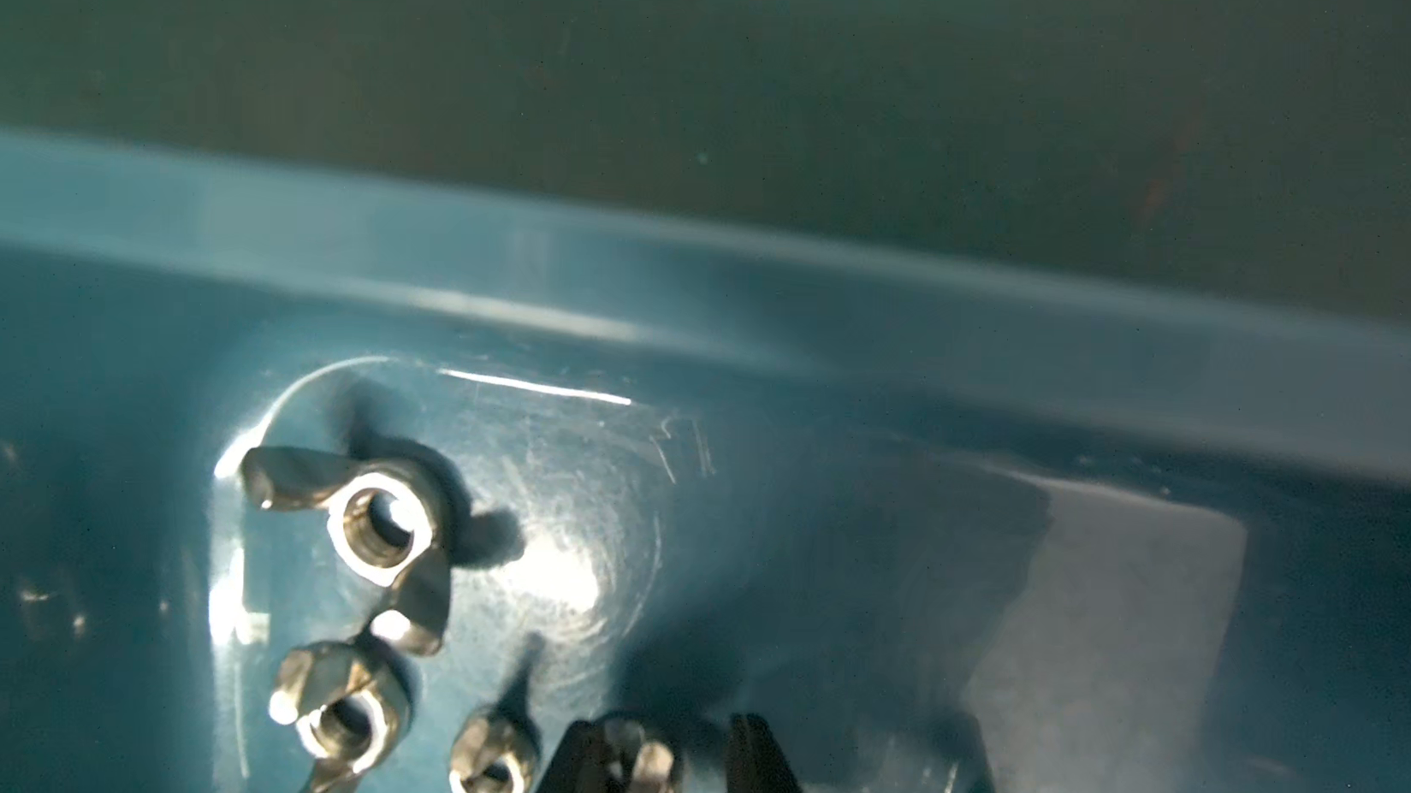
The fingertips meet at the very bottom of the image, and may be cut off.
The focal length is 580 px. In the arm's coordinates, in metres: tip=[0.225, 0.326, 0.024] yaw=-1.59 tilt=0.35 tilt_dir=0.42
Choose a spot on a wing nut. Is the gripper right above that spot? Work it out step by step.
Wing nut: at (638, 784)
Spot straight below the gripper: (654, 774)
Offset right in the picture ≈ -0.002 m
Offset up in the picture ≈ 0.001 m
Picture right, in the arm's axes = (cos(yaw), sin(yaw)) = (cos(-1.59), sin(-1.59)) = (-0.019, -1.000)
Picture up, in the arm's axes = (-sin(yaw), cos(yaw)) = (1.000, -0.019)
Move = offset right · picture right + offset up · picture up = -0.002 · (-0.019, -1.000) + 0.001 · (1.000, -0.019) = (0.001, 0.002) m
Target = tip + move = (0.225, 0.326) + (0.001, 0.002) = (0.226, 0.328) m
Length of the move = √(0.001² + 0.002²) = 0.002 m
Lined up (within 0.02 m)? 0.002 < 0.02, so yes
